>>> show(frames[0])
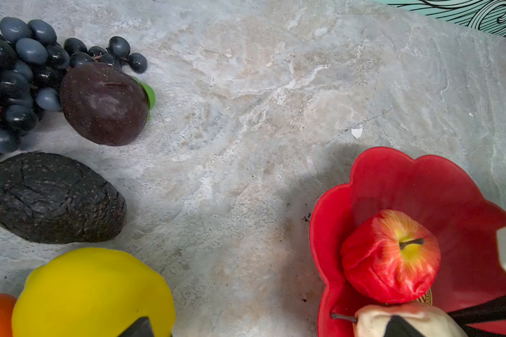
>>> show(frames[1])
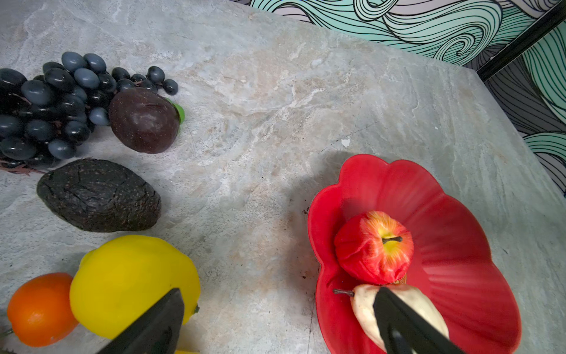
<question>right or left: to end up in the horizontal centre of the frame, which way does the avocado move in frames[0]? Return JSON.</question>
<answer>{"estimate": "right"}</answer>
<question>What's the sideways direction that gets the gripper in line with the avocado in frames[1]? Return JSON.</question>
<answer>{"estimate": "left"}</answer>
